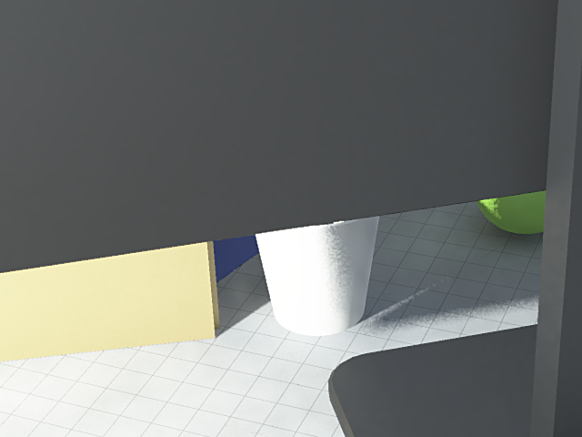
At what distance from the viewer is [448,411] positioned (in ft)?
2.121

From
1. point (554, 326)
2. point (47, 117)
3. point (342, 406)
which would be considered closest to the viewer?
point (47, 117)

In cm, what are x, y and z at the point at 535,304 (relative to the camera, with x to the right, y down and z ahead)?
(13.9, 4.9, 74.2)

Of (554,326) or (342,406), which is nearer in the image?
(554,326)

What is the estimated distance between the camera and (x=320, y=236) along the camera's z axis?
2.233 ft

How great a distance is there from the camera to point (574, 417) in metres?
0.592

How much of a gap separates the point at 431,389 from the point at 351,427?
50mm

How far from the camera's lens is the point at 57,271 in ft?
2.270

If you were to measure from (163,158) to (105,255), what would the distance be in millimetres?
48

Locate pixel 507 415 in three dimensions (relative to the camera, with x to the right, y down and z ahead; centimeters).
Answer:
(10.6, 9.7, 64.2)

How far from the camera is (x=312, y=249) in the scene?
0.686 metres

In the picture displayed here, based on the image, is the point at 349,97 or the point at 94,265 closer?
the point at 349,97

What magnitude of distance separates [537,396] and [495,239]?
0.210 metres

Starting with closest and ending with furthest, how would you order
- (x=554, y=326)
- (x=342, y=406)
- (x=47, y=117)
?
(x=47, y=117) → (x=554, y=326) → (x=342, y=406)

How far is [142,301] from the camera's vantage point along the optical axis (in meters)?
0.708

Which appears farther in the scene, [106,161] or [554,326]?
[554,326]

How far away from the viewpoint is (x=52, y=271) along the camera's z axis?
27.22 inches

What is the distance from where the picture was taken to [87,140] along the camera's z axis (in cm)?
50.1

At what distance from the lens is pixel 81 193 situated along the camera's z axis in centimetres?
51.1

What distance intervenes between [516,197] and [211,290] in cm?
19.4

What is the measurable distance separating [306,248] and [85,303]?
4.89 inches

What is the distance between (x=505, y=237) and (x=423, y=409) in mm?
191

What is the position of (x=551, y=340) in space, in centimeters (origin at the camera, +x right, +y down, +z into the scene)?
(11.5, 5.4, 57.8)
